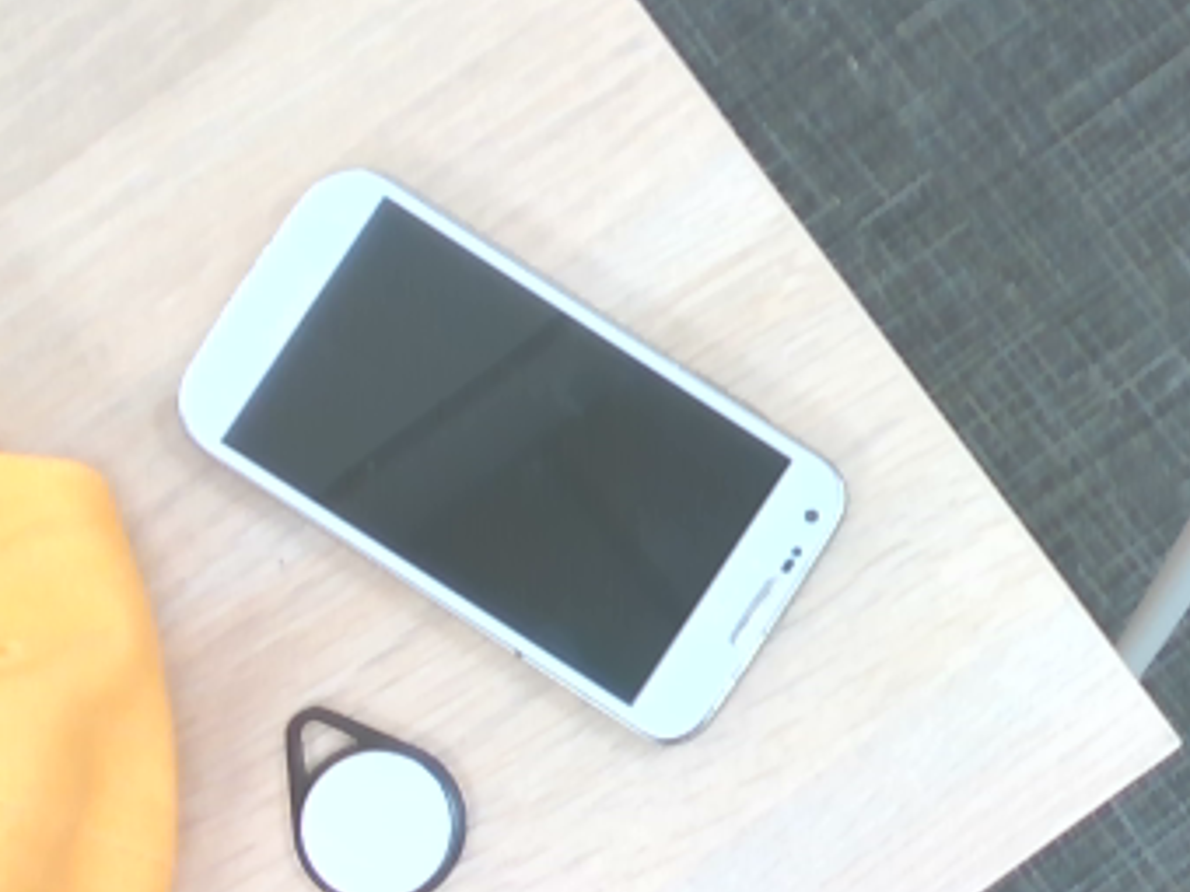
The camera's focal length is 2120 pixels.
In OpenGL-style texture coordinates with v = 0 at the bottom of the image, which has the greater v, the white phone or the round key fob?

the white phone

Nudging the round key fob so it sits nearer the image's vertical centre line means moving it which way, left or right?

right

